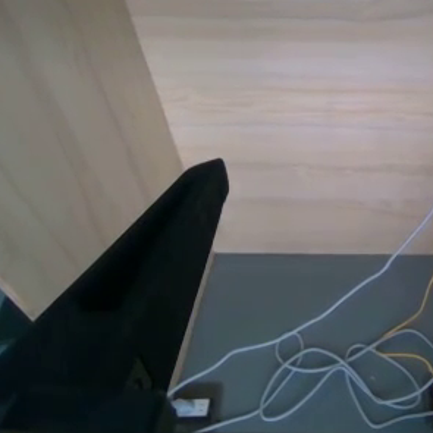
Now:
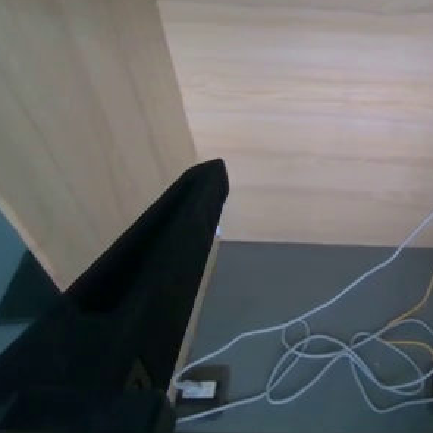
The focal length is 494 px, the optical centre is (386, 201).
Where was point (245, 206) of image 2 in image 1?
[237, 218]
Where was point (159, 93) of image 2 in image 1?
[137, 110]
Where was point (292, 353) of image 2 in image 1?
[286, 367]
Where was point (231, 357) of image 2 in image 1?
[224, 373]
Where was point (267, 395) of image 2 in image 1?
[261, 412]
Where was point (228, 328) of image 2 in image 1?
[221, 343]
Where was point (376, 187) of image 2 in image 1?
[367, 196]
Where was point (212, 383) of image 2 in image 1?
[205, 401]
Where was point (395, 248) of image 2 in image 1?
[389, 257]
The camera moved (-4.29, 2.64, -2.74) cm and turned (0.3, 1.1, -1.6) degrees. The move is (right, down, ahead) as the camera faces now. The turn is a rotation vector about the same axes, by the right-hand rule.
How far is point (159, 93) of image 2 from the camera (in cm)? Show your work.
In image 1: (137, 110)
Lens distortion: small
Corrected for the turn = (137, 110) rotated by (-0.3, -1.1, 1.6) degrees = (128, 105)
Disparity in x = 128 − 159 = -31 px
Pixels from centre = 128 − 386 = -258 px
Depth = (focal length × move right − pixels from centre × move ahead) ÷ disparity = (494 × (-4.29) − (-258) × (-2.74)) ÷ (-31) = (-2119.26 − 706.92) ÷ (-31) = -2826.18 ÷ (-31) = 91.2 cm
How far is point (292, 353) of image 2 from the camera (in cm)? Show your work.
In image 1: (286, 367)
Lens distortion: small
Corrected for the turn = (286, 367) rotated by (-0.3, -1.1, 1.6) degrees = (271, 368)
Disparity in x = 271 − 292 = -21 px
Pixels from centre = 271 − 386 = -115 px
Depth = (focal length × move right − pixels from centre × move ahead) ÷ disparity = (494 × (-4.29) − (-115) × (-2.74)) ÷ (-21) = (-2119.26 − 315.1) ÷ (-21) = -2434.36 ÷ (-21) = 115.9 cm
